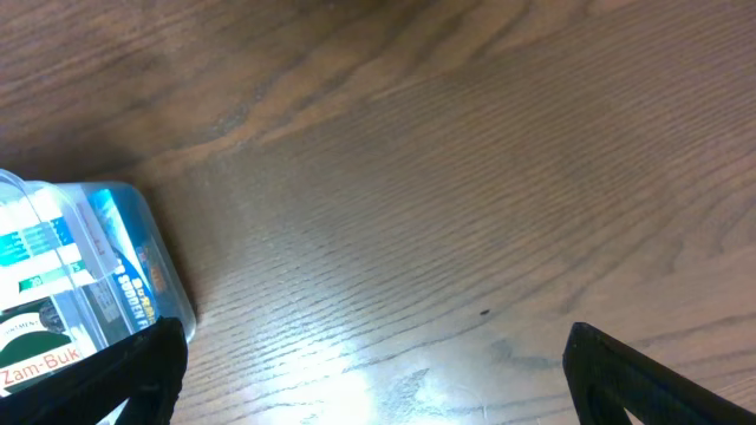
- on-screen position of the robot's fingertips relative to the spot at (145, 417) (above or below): above
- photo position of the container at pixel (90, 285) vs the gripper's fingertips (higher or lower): higher
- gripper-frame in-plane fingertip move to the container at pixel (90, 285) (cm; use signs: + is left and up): +14.7, -4.5
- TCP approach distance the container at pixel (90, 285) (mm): 90
